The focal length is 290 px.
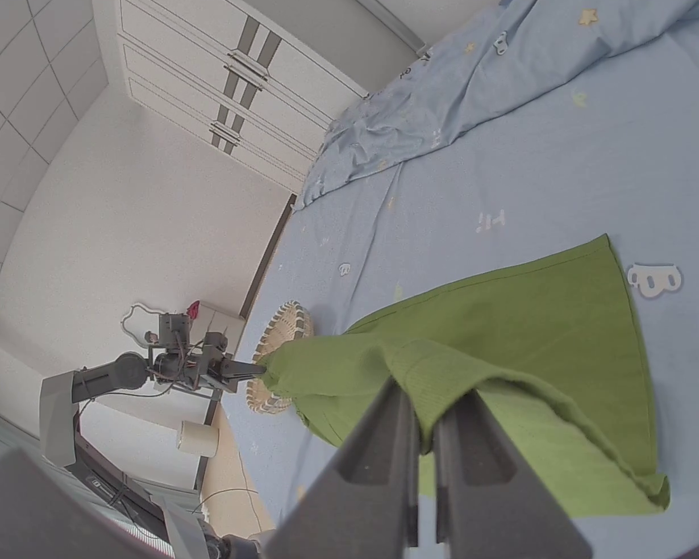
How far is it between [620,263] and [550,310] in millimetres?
86

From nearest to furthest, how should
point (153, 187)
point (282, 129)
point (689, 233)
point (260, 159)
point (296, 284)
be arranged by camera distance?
point (689, 233)
point (296, 284)
point (282, 129)
point (260, 159)
point (153, 187)

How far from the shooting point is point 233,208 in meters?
2.992

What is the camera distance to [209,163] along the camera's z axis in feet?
8.965

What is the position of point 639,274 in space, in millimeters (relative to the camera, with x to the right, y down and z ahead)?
(257, 9, 187)

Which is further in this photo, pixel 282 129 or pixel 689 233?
pixel 282 129

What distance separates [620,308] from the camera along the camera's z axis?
0.194 meters

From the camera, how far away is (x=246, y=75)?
51.66 inches

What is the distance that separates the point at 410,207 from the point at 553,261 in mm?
341

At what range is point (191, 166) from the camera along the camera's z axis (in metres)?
2.694

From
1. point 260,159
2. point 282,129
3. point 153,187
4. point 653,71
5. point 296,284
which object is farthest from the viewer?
point 153,187

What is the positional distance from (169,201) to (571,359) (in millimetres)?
3355

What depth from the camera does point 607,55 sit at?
23.9 cm

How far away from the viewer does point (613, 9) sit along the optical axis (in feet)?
0.620

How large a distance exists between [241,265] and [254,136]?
1667mm

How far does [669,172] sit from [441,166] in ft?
1.326

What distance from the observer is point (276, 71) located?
122.0 cm

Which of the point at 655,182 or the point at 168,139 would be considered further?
the point at 168,139

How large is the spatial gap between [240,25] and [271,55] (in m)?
0.202

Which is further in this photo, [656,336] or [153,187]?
[153,187]

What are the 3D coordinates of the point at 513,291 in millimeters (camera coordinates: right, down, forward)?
(183, 19, 303)

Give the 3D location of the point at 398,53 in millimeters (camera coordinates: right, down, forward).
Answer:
(208, -1159, 1234)

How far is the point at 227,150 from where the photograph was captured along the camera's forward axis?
7.463ft
